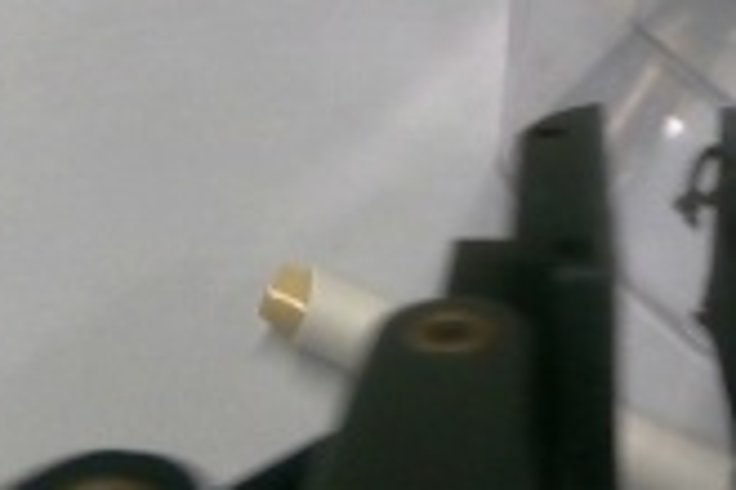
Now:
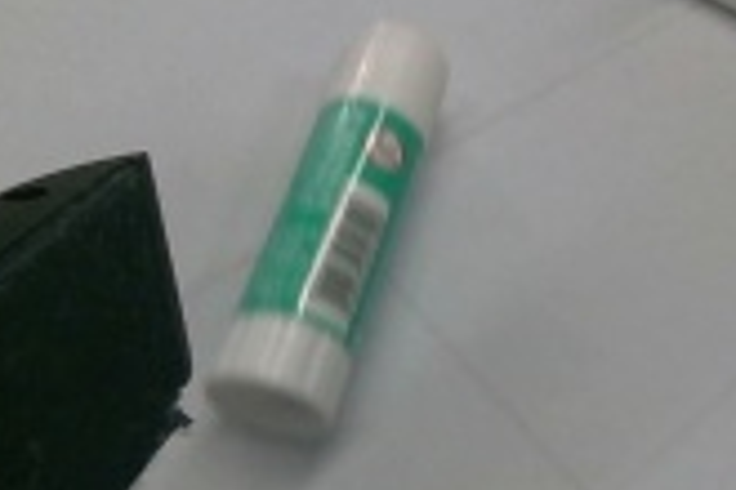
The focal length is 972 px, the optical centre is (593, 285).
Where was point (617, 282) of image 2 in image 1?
out of view
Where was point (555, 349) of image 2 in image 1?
out of view
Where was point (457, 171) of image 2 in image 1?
out of view
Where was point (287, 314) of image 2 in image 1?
out of view
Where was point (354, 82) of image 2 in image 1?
out of view
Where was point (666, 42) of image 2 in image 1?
out of view
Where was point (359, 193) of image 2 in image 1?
out of view
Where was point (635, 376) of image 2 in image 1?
out of view
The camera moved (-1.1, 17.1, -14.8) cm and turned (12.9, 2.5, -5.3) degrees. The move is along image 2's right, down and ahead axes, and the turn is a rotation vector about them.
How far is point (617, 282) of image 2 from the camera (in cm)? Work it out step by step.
In image 1: out of view, so can't triangulate
Estimated depth ≈ 23.2 cm
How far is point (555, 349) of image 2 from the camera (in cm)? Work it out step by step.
In image 1: out of view, so can't triangulate
Estimated depth ≈ 21.9 cm
